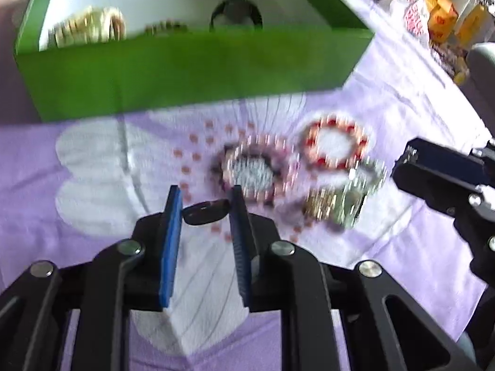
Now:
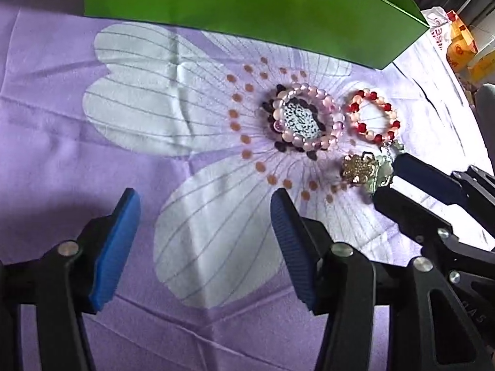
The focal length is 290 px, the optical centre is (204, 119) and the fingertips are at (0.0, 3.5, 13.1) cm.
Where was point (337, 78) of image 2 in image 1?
[290, 116]
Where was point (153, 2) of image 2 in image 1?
[98, 98]
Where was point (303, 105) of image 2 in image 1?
[254, 157]
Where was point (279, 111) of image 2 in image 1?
[228, 171]
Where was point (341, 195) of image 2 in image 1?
[306, 233]
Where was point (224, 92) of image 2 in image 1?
[173, 167]
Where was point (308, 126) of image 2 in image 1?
[262, 176]
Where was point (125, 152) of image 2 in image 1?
[96, 240]
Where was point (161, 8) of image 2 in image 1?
[107, 100]
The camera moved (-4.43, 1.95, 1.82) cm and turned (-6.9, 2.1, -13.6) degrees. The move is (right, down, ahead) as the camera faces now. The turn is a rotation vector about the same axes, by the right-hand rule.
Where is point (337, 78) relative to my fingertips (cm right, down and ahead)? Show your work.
Same point in image 1: (290, 116)
Lens distortion: too large to triangulate
Depth ≈ 21.9 cm
Right of the camera ≈ 11.0 cm
Down from the camera ≈ -3.4 cm
From the fingertips = (right, down, depth) - fingertips = (11.0, -3.4, 21.9) - (0.0, 3.5, 13.1) = (11.0, -6.9, 8.8) cm
If I closed now, would that point be between the fingertips? no
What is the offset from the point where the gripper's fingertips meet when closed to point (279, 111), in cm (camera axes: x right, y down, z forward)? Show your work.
Same point in image 1: (228, 171)
Lens distortion: small
Corrected for the turn = (228, 171) rotated by (6.9, -2.1, 13.6) degrees = (209, 139)
Disparity in x = 209 - 279 = -70 px
Pixels from centre = 209 - 204 = 5 px
Depth = (focal length · move right - pixels from centre · move ahead) / disparity = (290 · (-4.43) - 5 · 1.82) / (-70) = (-1284.7 - 9.1) / (-70) = -1293.8 / (-70) = 18.5 cm
Right of the camera = (x - centre x) · depth / focal length = (279 - 204) · 18.5 / 290 = 4.8 cm
Down from the camera = (y - centre y) · depth / focal length = (111 - 119) · 18.5 / 290 = -0.5 cm
From the fingertips = (right, down, depth) - fingertips = (4.8, -0.5, 18.5) - (0.0, 3.5, 13.1) = (4.8, -4.0, 5.4) cm
If I closed now, would that point be between the fingertips? no
